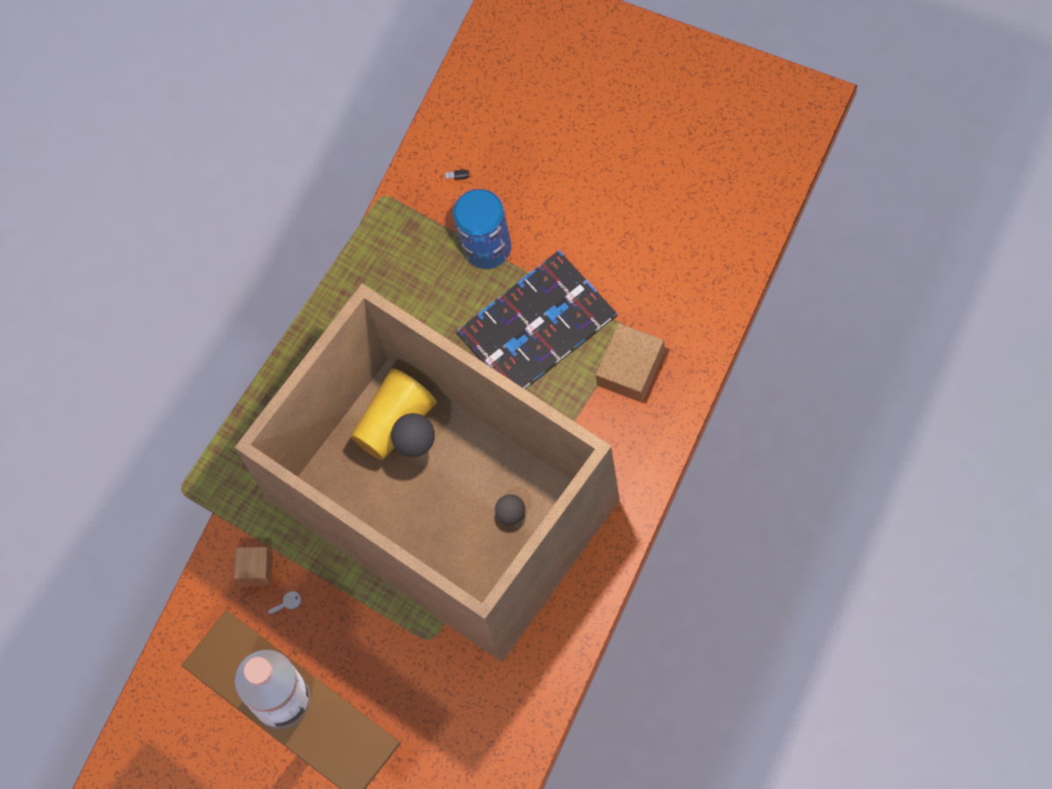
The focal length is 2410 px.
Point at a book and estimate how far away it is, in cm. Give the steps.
Location: (537, 322)
Endpoints: (509, 289), (565, 358)
Apparent size = √((565 - 509)² + (358 - 289)²) = 89 px
Real size ≈ 12.3 cm
Depth = focal length × real size / apparent size = 2410 × 12.3 / 89 = 333.1 cm
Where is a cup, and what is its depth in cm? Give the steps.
Location: (388, 409)
Endpoints: (361, 447), (417, 382)
Apparent size = √((417 - 361)² + (447 - 382)²) = 86 px
Real size ≈ 11.1 cm
Depth = focal length × real size / apparent size = 2410 × 11.1 / 86 = 311.1 cm
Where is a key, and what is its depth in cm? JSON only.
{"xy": [287, 602], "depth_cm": 309.2}
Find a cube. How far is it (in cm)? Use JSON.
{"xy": [253, 566], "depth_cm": 307.3}
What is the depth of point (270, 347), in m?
4.178
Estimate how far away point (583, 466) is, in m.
2.891
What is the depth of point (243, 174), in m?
4.296
